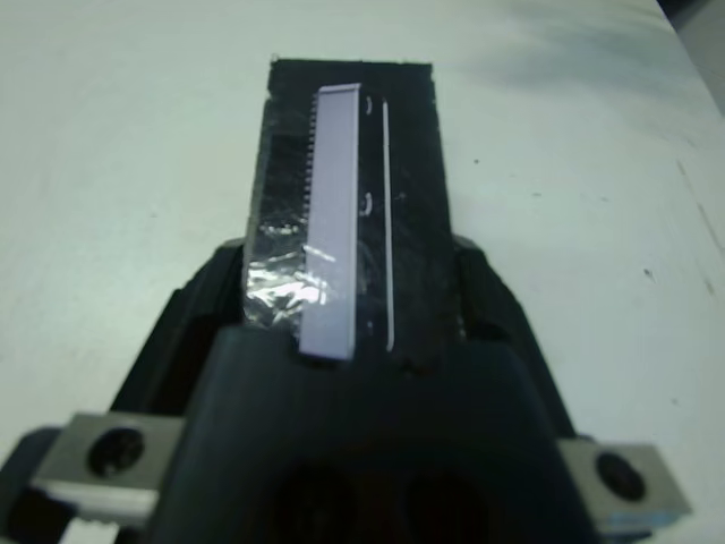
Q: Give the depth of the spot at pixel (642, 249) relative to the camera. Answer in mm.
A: 146 mm.
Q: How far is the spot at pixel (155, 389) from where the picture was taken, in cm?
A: 6.2 cm.
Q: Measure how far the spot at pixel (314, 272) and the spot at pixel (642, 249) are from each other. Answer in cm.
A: 15.2 cm.
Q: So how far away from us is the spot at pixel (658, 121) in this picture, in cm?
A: 18.8 cm.
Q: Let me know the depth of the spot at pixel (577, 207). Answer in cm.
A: 15.1 cm.
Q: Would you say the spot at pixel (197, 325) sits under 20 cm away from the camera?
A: Yep.
